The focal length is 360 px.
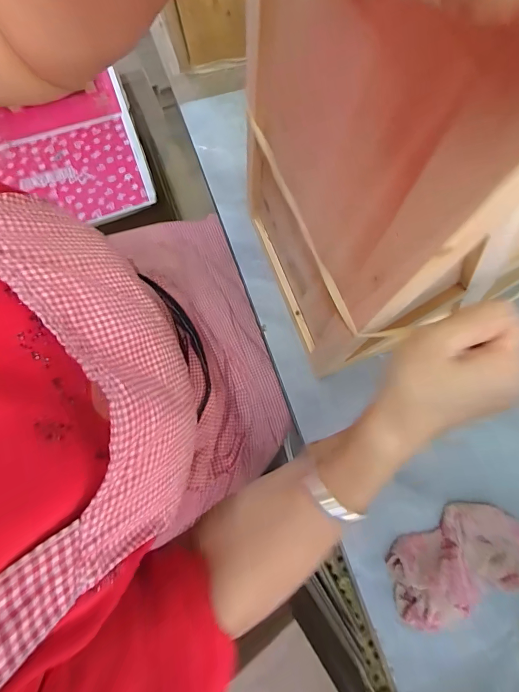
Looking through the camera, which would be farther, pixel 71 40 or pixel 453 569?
pixel 453 569

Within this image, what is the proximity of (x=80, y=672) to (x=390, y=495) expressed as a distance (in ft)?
1.125

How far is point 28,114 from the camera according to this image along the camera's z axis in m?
0.857

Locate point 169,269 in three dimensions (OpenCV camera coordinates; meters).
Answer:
(-0.137, -0.133, 0.572)

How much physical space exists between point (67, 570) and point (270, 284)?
350 mm

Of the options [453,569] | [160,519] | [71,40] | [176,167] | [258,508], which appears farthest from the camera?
[176,167]

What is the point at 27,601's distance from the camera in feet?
0.618

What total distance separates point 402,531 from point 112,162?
0.897 metres

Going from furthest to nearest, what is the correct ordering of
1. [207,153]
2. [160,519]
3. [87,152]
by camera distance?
[87,152] > [207,153] > [160,519]

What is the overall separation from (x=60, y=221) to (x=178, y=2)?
430 millimetres

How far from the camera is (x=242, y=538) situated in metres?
0.297

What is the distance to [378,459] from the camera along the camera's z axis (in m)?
0.245

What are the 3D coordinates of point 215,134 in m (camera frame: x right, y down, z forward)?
(-0.071, -0.349, 0.529)

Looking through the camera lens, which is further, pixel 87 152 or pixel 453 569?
pixel 87 152

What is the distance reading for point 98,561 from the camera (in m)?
0.221

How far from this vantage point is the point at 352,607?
796 mm

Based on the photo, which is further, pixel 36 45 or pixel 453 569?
pixel 453 569

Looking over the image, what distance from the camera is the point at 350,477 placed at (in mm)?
257

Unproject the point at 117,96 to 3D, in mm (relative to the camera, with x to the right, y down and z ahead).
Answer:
(-359, -643, 834)

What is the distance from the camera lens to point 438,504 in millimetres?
440

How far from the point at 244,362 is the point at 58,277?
36.9cm

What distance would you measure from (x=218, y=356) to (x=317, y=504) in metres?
0.301

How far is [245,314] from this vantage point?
1.960ft
